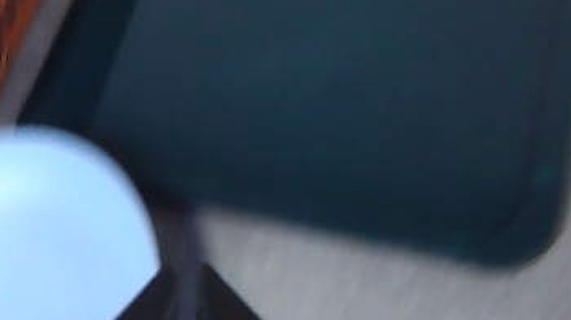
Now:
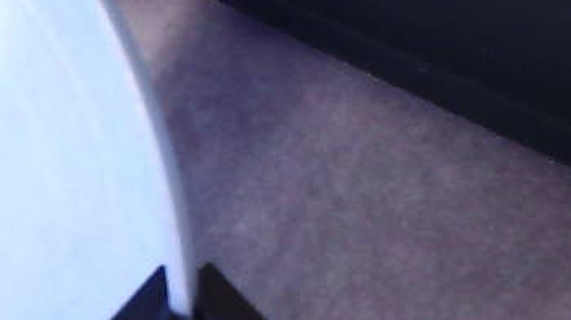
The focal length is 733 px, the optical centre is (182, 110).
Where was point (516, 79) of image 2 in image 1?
[282, 180]
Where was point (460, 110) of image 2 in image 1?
[245, 215]
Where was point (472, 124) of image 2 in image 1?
[257, 226]
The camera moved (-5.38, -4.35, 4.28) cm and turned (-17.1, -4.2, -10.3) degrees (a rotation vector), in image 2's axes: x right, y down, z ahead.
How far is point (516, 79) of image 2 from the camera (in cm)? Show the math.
Same point in image 1: (282, 180)
Lens distortion: small
Without the rotation = (282, 180) rotated by (17.1, 4.2, 10.3) degrees = (345, -18)
Parallax in x = 345 - 516 = -171 px
Pixels from centre = 345 - 182 = 163 px
Depth = (focal length * move right - pixels from centre * move ahead) / parallax = (733 * (-5.38) - 163 * 4.28) / (-171) = (-3943.54 - 697.64) / (-171) = -4641.18 / (-171) = 27.1 cm
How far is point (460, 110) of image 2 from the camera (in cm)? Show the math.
Same point in image 1: (245, 215)
Lens distortion: small
Without the rotation = (245, 215) rotated by (17.1, 4.2, 10.3) degrees = (299, 10)
Parallax in x = 299 - 460 = -161 px
Pixels from centre = 299 - 182 = 117 px
Depth = (focal length * move right - pixels from centre * move ahead) / parallax = (733 * (-5.38) - 117 * 4.28) / (-161) = (-3943.54 - 500.76) / (-161) = -4444.3 / (-161) = 27.6 cm
